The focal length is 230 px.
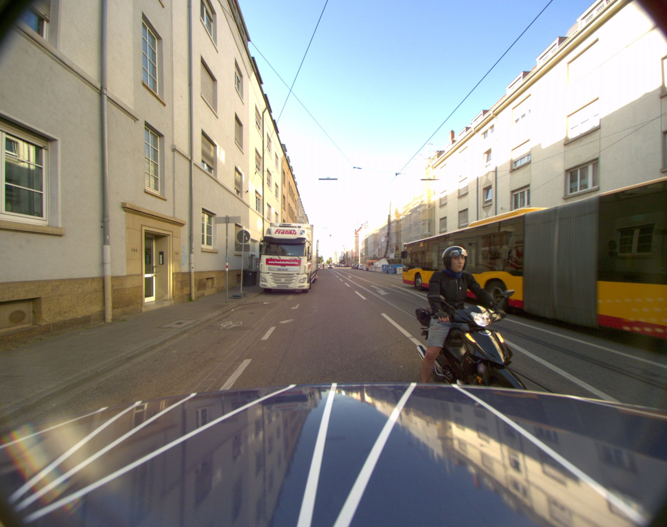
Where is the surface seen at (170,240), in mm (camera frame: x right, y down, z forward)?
(-5591, -880, 7989)

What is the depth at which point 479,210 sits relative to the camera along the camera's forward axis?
72.9ft

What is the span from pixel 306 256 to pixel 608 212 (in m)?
9.81

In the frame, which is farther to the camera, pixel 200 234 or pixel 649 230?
pixel 200 234

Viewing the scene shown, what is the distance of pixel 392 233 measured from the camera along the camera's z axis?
144ft

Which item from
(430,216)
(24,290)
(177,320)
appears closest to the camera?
(24,290)

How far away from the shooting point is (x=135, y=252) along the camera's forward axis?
651cm

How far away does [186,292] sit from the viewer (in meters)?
8.90

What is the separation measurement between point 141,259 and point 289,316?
4547 millimetres

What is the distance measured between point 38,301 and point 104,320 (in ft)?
4.36

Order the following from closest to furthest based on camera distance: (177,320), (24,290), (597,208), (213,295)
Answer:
1. (24,290)
2. (597,208)
3. (177,320)
4. (213,295)

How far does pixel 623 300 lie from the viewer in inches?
161

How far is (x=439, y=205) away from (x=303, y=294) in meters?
25.0

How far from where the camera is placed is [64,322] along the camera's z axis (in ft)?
15.5

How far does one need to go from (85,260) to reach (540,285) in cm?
1048

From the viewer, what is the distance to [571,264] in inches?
195

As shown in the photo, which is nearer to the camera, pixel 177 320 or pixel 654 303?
pixel 654 303

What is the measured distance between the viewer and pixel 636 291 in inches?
155

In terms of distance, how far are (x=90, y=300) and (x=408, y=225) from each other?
35481 millimetres

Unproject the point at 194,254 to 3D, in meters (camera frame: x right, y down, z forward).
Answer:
(-5.71, -0.45, 9.50)

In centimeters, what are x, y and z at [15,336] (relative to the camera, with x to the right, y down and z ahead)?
(-558, 123, 410)

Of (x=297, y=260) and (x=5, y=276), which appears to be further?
(x=297, y=260)

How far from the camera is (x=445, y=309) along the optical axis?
2.59m
